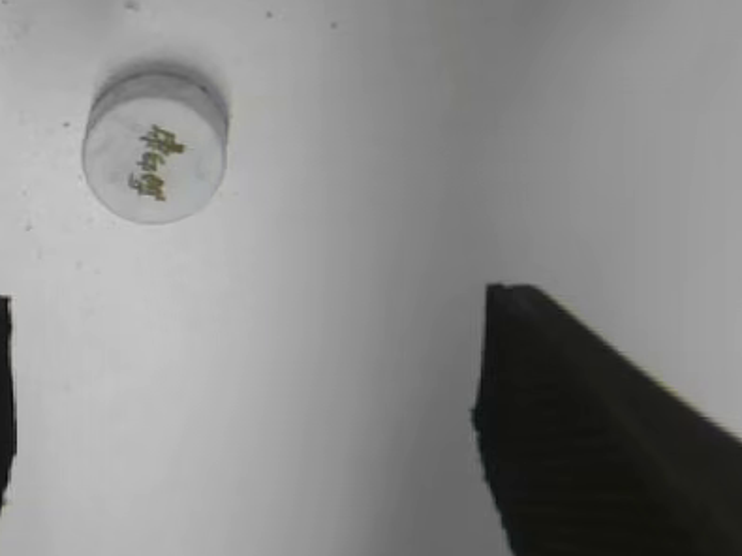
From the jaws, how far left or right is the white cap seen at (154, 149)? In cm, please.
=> About 1.8 cm left, I think.
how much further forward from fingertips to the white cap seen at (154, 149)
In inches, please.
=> Looks like 2.6 in.
